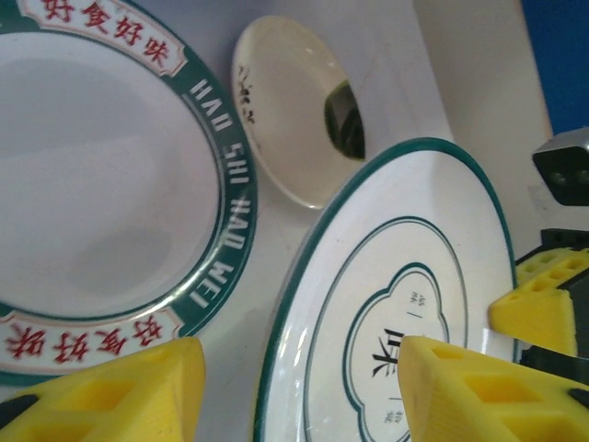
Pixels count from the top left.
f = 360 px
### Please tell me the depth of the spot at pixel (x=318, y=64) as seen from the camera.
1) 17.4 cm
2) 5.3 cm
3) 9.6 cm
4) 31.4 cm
4)

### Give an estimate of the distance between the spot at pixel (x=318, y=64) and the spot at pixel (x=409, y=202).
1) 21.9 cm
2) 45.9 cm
1)

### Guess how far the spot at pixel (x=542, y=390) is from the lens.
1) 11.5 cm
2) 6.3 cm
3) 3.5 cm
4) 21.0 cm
2)

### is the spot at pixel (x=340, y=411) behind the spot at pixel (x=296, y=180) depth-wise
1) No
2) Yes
1)

